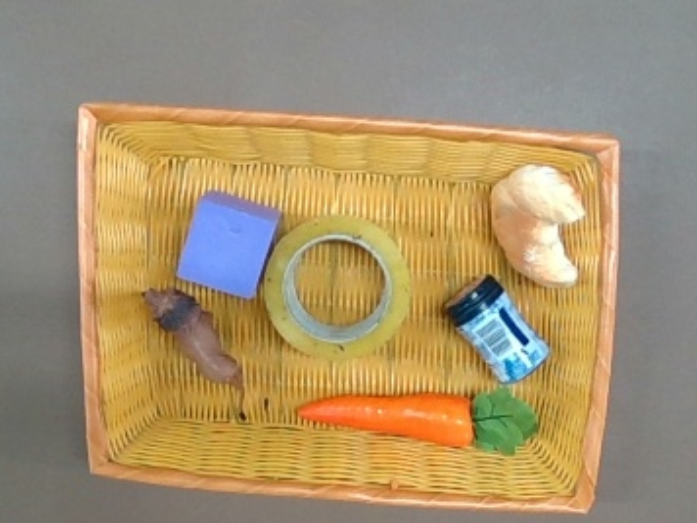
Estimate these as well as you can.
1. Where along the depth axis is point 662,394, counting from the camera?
620 mm
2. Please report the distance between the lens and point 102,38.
616 mm
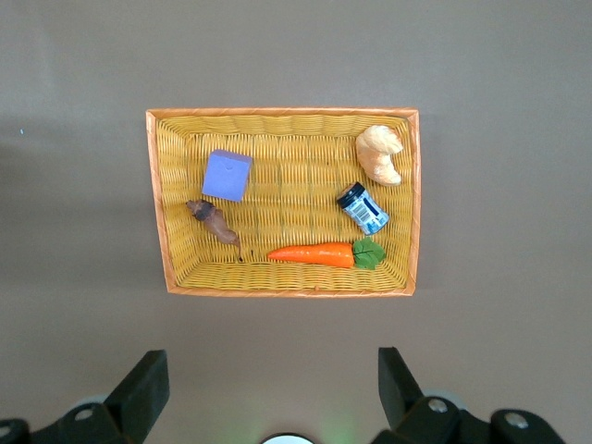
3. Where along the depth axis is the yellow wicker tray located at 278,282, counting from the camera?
579 mm
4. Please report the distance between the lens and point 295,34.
547 mm
